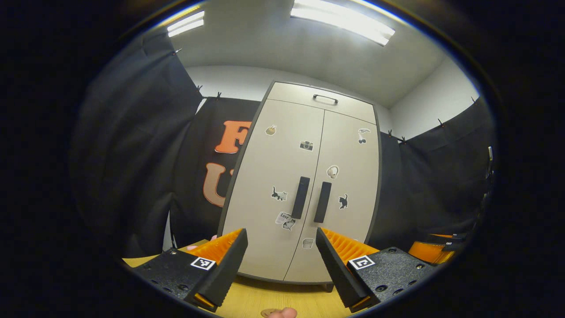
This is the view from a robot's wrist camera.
Prompt: Depth to the cabinet located at (274, 168), please. In centimetres, please. Return JSON.
Response: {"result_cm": 44.9}

Prompt: Can you tell me whether the point at (338, 112) or the point at (208, 110) is closer to the camera? Return JSON.
Response: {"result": "point at (338, 112)"}

Prompt: Looking at this photo, what's the depth of the point at (328, 115)? In centimetres, please. Return JSON.
Response: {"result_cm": 52.2}

Prompt: Estimate depth: the point at (208, 219). In centimetres, please. Return JSON.
Response: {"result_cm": 81.6}

